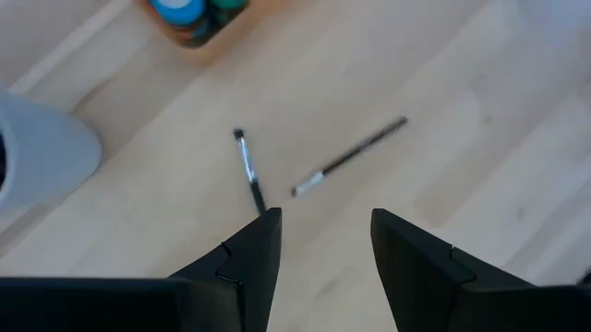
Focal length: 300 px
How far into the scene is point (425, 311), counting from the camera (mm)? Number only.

69

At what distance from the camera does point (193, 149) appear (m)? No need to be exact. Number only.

0.28

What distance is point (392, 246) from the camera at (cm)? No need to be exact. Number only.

9

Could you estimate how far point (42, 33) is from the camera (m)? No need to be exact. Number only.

0.25

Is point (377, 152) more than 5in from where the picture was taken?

yes

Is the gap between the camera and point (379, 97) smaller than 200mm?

no

